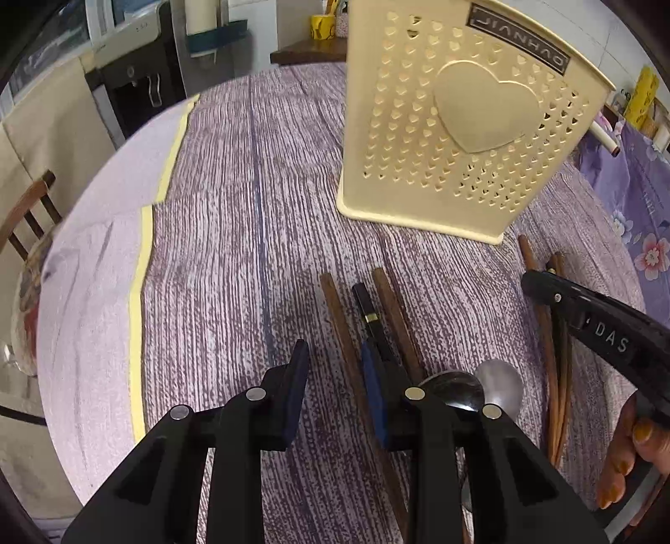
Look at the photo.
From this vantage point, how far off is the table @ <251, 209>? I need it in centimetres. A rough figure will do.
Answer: 17
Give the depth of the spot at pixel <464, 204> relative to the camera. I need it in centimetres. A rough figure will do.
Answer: 15
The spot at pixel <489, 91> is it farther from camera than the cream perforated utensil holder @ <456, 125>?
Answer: no
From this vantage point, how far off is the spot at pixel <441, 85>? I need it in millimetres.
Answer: 80
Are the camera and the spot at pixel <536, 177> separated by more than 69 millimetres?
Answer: yes
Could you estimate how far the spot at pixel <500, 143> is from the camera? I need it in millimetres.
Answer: 98
